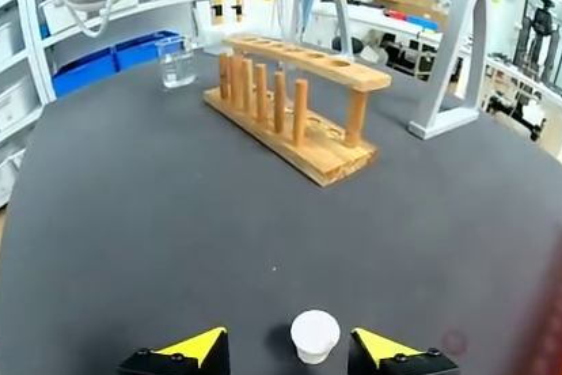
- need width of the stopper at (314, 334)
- 2.3 centimeters
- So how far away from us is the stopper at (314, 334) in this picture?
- 12.1 centimeters
